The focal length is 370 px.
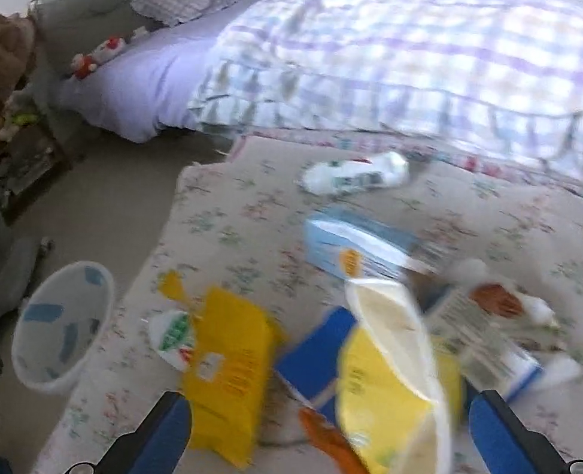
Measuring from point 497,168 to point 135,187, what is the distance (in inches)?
44.37

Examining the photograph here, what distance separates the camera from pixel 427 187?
14.83 inches

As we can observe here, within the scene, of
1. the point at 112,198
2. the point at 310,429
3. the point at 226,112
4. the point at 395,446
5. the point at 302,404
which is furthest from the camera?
the point at 112,198

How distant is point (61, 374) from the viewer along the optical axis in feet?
1.46

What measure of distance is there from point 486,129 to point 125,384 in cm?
43.2

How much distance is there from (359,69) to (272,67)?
0.16m

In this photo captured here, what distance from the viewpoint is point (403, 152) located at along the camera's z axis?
0.42 meters

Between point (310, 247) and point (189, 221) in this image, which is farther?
point (189, 221)

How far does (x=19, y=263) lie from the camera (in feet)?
3.03

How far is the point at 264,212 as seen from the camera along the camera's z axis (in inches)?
15.94

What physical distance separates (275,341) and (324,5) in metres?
0.53

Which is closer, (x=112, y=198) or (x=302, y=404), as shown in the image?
(x=302, y=404)

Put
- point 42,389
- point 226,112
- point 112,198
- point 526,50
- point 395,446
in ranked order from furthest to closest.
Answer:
point 112,198
point 226,112
point 42,389
point 526,50
point 395,446

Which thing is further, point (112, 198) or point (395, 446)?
point (112, 198)

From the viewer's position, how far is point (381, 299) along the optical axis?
0.652 ft

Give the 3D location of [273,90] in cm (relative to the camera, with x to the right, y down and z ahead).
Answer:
(-2.9, -21.5, 51.1)

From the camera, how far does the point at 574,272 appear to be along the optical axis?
0.26 metres

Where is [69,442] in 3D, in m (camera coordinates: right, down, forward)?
(-0.213, 0.176, 0.257)

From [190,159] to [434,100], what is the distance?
995mm

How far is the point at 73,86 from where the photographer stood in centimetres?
123.9

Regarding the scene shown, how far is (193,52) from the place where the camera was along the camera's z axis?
77.1 centimetres

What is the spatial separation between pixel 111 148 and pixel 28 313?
131.2cm

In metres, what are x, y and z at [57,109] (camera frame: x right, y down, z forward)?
(-1.137, -0.654, 1.462)
